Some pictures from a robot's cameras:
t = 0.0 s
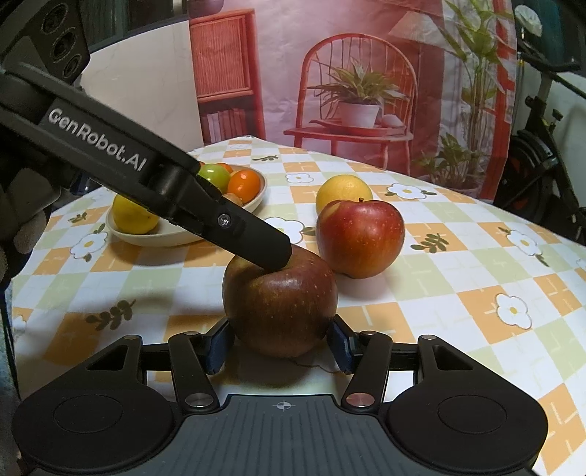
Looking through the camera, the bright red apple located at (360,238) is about 0.172 meters away.
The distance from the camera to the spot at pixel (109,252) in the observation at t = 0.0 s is 0.255 meters.
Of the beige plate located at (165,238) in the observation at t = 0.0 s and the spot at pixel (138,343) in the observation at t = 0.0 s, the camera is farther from the beige plate located at (165,238) in the observation at t = 0.0 s.
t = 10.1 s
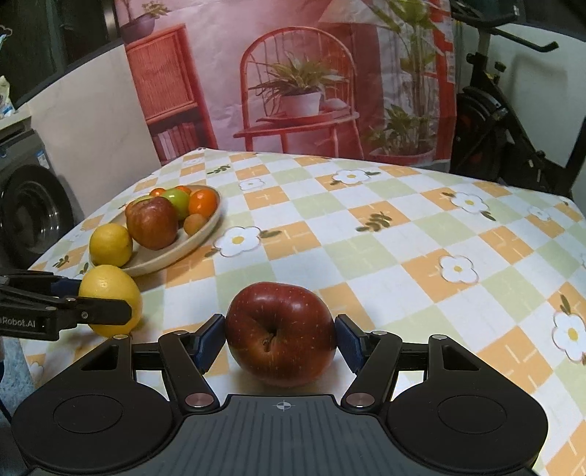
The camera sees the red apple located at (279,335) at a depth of 0.120 meters.
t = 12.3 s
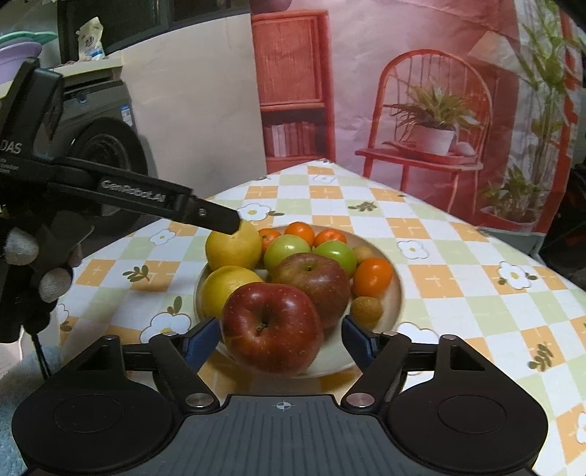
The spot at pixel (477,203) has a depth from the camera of 0.781 meters.
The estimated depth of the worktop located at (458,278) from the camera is 0.270 meters.
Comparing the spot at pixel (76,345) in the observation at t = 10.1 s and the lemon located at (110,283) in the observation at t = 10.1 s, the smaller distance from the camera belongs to the lemon located at (110,283) in the observation at t = 10.1 s.
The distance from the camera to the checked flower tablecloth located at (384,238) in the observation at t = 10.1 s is 0.266 meters.
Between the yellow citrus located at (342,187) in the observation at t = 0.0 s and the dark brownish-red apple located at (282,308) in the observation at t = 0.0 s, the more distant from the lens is the yellow citrus.
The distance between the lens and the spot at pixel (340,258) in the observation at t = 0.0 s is 0.185 meters.
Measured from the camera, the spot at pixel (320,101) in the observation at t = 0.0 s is 0.769 meters away.
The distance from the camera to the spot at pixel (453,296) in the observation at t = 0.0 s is 0.183 meters.
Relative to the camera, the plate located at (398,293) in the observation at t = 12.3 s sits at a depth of 0.231 meters.
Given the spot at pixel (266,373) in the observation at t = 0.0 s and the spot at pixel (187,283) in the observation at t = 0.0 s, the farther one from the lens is the spot at pixel (187,283) in the observation at t = 0.0 s.
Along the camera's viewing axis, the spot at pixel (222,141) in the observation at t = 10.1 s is 0.853 meters out.
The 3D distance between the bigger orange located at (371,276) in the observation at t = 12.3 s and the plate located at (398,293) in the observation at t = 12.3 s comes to 0.030 meters.
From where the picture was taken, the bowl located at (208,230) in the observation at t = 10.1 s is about 0.293 meters away.
